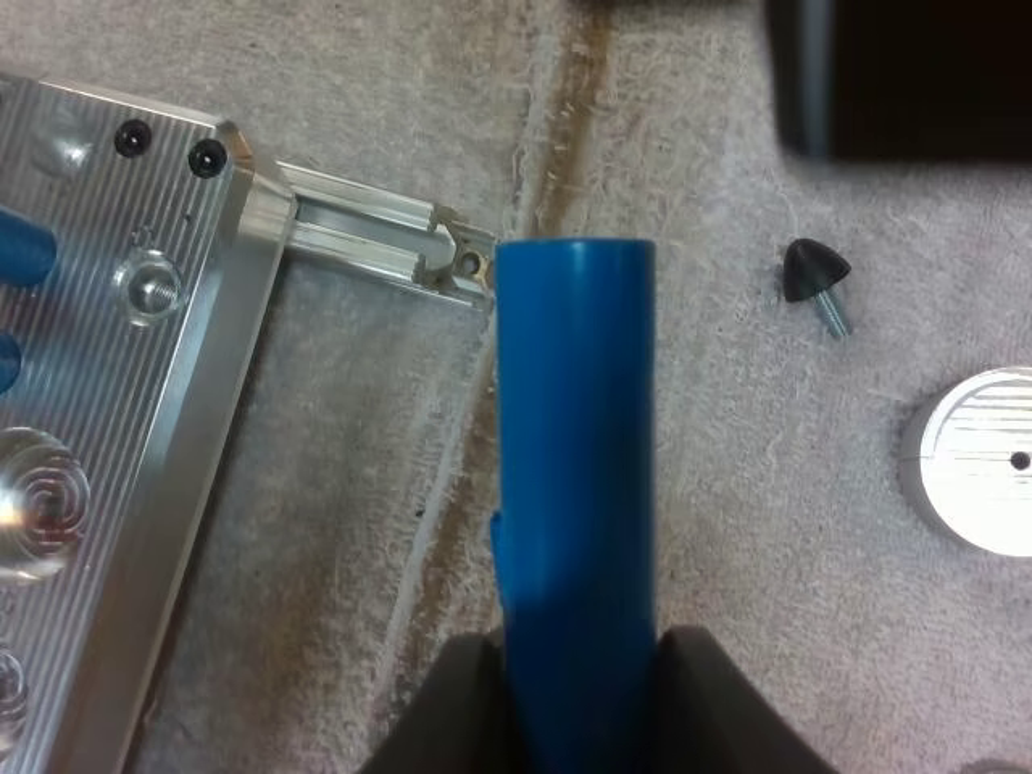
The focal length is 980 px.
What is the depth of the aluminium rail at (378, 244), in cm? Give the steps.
True size ≈ 2.5 cm
Endpoints: (370, 274), (393, 193)
Apparent size = √((393 − 370)² + (274 − 193)²) = 84 px
Distance from the camera = focal length × true size / apparent size = 980 × 2.5 / 84 = 29.2 cm
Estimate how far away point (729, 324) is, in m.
0.296
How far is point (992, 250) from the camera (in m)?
0.289
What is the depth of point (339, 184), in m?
0.293
